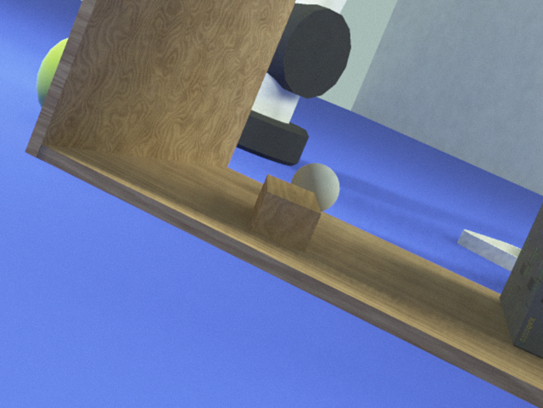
The distance separating the block at (285, 213) and the ball at (318, 184) is roughly 0.135 m.
The straight-line distance between the surface at (349, 288) and the surface at (277, 267) is 0.032 m.
Relative to the camera, the ball at (318, 184) is deeper than the block at (285, 213) by 0.133 m.
The surface at (541, 225) sits 0.528 m from the camera.
The surface at (474, 222) sits deeper in the scene than the surface at (277, 267), by 0.779 m.
Comparing how far the surface at (349, 288) and the surface at (477, 315) are from the camera, the farther is the surface at (477, 315).
The surface at (477, 315) and the surface at (216, 246) sit about 0.142 m from each other.
Measured from the camera, the surface at (354, 389) is 0.303 m away.
